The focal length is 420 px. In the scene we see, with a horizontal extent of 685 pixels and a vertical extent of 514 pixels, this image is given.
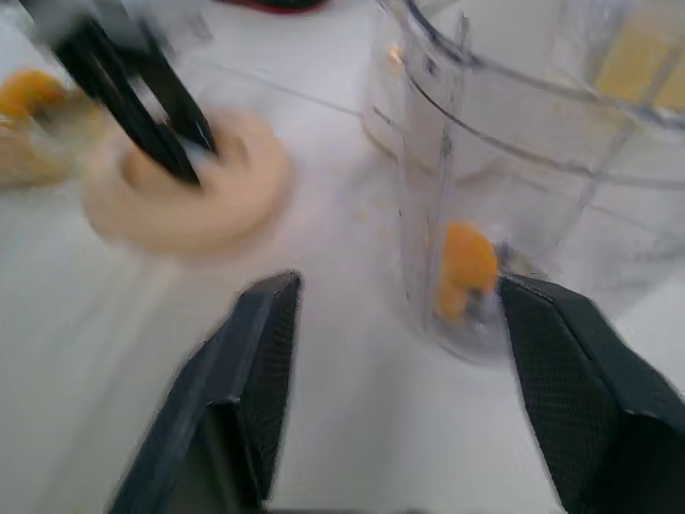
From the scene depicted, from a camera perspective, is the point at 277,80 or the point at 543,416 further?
the point at 277,80

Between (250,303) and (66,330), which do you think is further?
(66,330)

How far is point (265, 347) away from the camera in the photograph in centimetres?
7.0

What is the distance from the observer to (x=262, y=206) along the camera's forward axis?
0.925 ft

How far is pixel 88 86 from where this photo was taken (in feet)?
0.728

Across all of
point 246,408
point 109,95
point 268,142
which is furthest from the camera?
point 268,142

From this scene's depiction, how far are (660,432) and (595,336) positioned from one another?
1.6cm

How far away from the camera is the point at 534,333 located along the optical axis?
3.18 inches

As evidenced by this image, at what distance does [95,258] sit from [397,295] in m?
0.204

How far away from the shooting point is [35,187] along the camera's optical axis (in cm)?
33.0

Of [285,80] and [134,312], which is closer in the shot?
[134,312]

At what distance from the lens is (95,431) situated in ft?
0.720

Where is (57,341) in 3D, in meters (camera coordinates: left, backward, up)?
(0.168, -0.251, -0.050)

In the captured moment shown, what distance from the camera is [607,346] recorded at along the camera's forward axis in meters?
0.065

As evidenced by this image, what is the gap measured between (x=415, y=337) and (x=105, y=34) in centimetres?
23.1

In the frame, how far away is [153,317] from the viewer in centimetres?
25.8

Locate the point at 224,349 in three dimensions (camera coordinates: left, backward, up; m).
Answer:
(0.017, -0.065, -0.014)

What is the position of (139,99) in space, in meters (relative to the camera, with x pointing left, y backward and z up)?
(0.120, -0.255, 0.097)

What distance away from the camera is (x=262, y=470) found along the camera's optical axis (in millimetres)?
67

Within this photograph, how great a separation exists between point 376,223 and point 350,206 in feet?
0.081

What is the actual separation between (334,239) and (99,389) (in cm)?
16.8

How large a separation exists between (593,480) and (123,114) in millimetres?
253

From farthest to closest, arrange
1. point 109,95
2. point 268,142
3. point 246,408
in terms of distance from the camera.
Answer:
point 268,142, point 109,95, point 246,408
